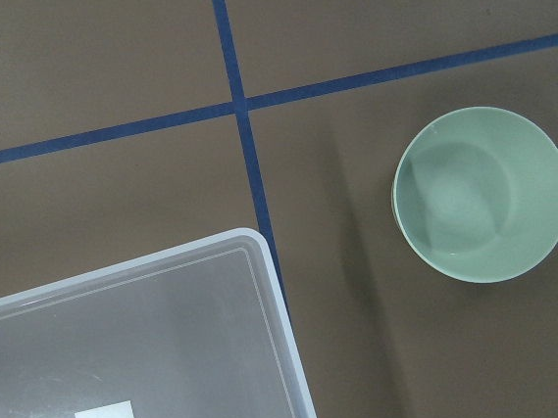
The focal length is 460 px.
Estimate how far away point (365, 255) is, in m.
0.351
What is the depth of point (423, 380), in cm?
34.9
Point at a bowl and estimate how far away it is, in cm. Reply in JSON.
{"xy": [477, 195], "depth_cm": 35.0}
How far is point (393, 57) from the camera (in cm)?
35.4
